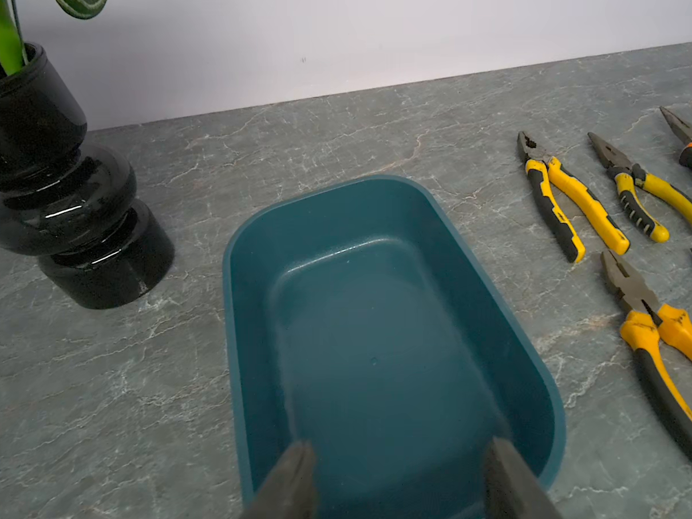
Please report the distance between the lens and pixel [451, 479]. Answer: 0.235 m
For this image, determine the depth of pixel [404, 309]. Answer: 0.314 m
Could you estimate how far pixel [343, 341] is from the camera? Answer: 0.306 m
depth from camera for pixel [372, 503] Answer: 0.236 m
How much distance lies between pixel [404, 309] and pixel [569, 249], point to point? Answer: 0.154 m
Guess how far pixel [569, 249] is from the lens. Answer: 0.319 m
If I drew a straight line from pixel [343, 341] to pixel [451, 479], how long would it be? Answer: 0.117 m
Would pixel [552, 301] be more than 0.44 m from the camera in this shot? True or false? Answer: false
